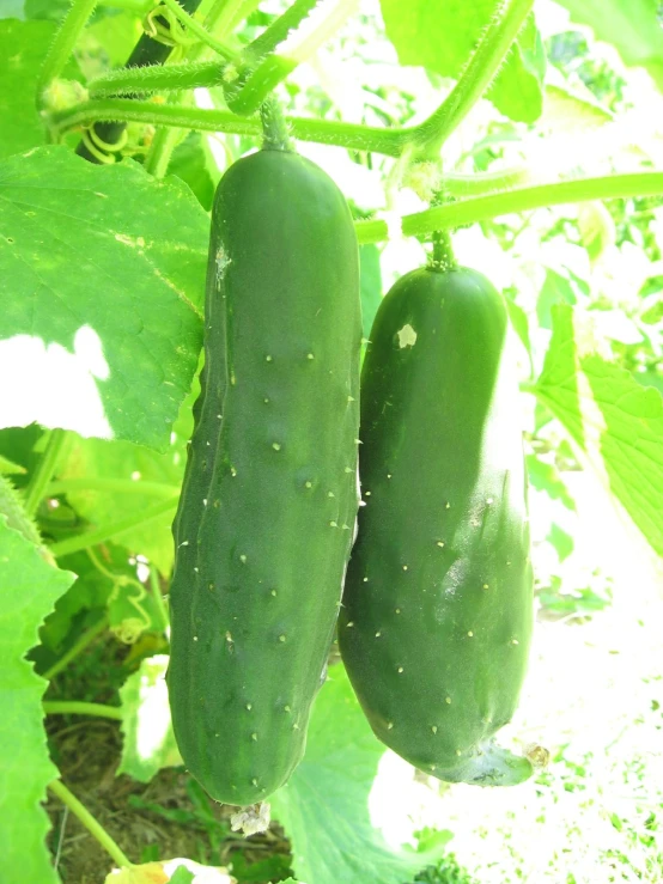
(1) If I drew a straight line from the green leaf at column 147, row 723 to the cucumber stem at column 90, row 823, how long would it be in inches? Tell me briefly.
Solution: Close to 2.0 inches.
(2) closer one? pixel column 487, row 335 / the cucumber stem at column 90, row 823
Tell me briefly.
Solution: Pixel column 487, row 335 is the nearer one.
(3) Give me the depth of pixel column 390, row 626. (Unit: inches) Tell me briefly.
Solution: 16.0 inches or so.
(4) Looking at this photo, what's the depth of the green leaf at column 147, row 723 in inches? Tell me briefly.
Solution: Somewhere near 21.7 inches.
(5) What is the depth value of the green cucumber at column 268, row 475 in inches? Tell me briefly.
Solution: About 14.7 inches from the camera.
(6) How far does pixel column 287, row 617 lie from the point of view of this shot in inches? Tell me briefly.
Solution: It's about 14.9 inches away.
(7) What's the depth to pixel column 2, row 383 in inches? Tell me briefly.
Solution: Depth: 14.6 inches.
